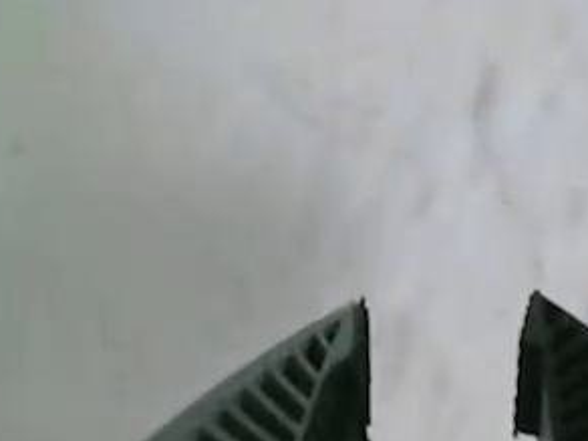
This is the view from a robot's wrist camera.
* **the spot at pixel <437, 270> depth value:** 7.1 inches
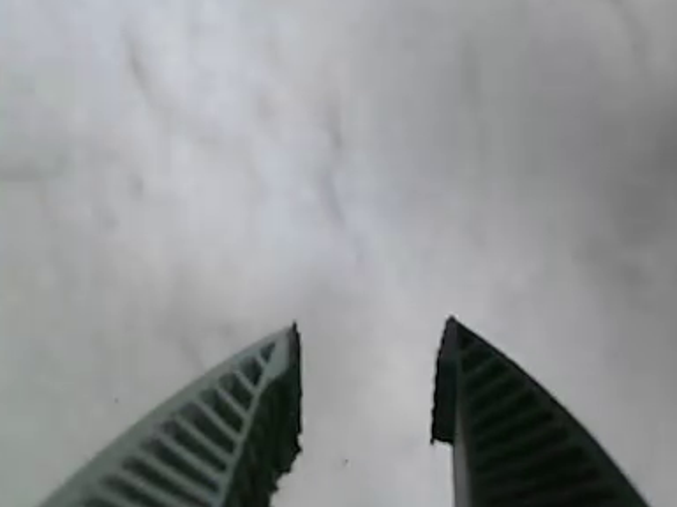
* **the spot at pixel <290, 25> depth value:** 6.2 inches
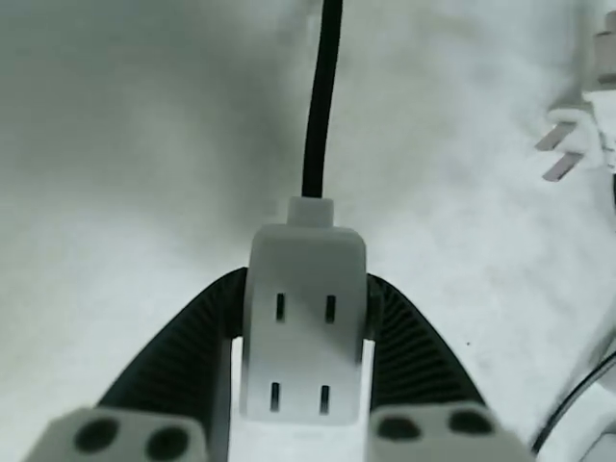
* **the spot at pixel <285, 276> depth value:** 4.4 inches
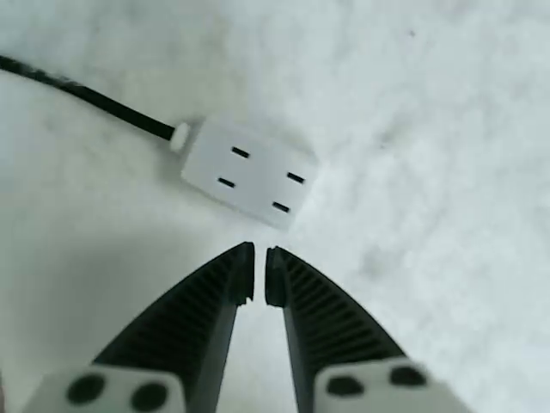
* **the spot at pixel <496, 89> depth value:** 6.0 inches
